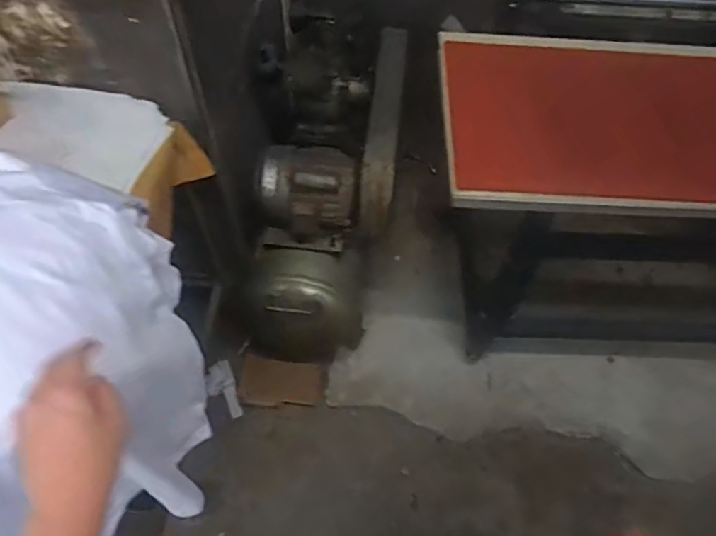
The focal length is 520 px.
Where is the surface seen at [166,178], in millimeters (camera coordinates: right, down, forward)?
(-336, -157, 919)

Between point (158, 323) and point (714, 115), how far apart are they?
1097 mm

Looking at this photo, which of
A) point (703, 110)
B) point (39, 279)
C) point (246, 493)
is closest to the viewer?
point (39, 279)

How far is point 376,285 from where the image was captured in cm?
175.9

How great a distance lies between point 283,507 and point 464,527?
1.458 ft

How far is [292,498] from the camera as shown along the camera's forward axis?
4.299 feet

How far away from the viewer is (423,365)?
1.455 m

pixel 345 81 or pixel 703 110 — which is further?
pixel 345 81

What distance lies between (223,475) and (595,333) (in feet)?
3.633

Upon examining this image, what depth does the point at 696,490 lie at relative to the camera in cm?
130.9

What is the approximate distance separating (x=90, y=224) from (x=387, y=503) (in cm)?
98.7

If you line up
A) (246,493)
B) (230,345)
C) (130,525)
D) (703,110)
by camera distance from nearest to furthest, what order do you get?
1. (703,110)
2. (130,525)
3. (246,493)
4. (230,345)

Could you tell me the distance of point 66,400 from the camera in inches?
15.44

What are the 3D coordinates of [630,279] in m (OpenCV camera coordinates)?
(0.844, 0.035, 1.592)

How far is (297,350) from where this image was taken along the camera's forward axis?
147.8 cm

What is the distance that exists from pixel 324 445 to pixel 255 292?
0.437 m

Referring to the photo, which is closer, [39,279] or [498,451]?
[39,279]

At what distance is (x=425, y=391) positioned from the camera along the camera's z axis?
142.8cm

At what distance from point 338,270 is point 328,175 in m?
0.272

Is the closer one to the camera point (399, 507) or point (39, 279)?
point (39, 279)

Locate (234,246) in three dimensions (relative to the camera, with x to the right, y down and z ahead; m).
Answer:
(-0.301, -0.052, 1.276)

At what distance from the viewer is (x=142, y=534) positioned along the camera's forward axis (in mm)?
1188

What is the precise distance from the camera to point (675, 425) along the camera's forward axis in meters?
1.395
